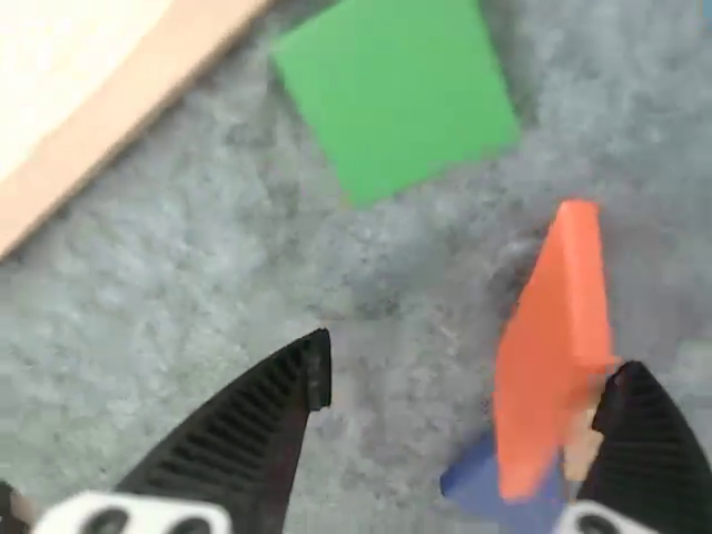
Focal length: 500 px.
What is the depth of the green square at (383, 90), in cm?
8.9
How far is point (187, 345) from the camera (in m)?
0.140
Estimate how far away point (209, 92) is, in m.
0.105
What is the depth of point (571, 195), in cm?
10.9
